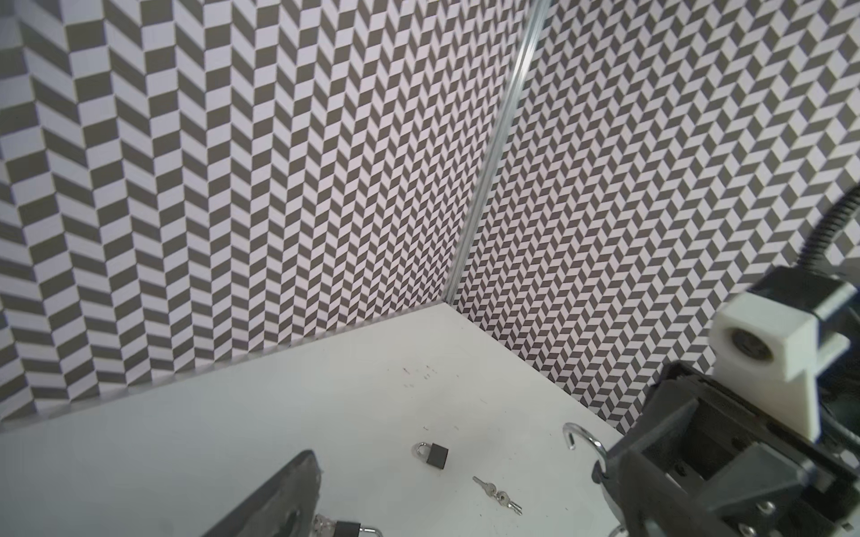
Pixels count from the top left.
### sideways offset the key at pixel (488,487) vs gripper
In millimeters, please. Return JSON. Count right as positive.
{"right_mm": 39}

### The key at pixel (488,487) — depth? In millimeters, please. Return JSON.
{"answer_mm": 469}

